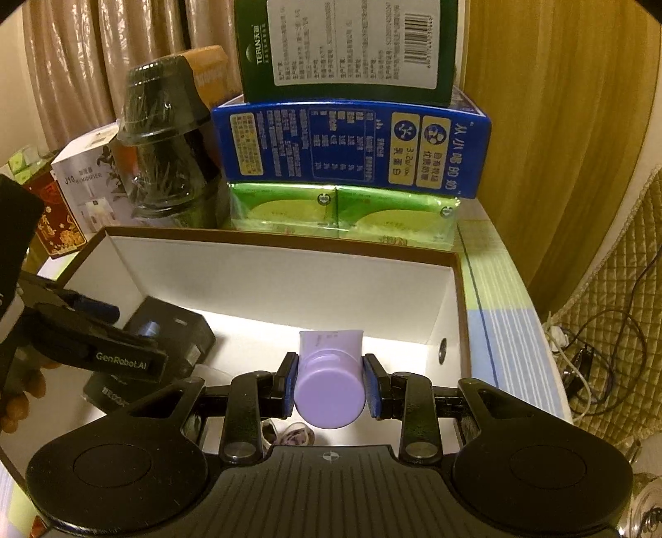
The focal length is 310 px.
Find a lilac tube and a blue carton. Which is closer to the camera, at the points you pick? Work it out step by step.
Lilac tube: pixel (331, 373), depth ≈ 10.6 cm
Blue carton: pixel (352, 145), depth ≈ 27.9 cm
Depths: 10.6 < 27.9
Answer: lilac tube
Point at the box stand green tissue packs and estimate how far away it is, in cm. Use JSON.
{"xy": [344, 215], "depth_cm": 33.4}
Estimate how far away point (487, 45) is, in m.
0.319
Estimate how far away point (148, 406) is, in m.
0.071
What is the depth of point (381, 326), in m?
0.277
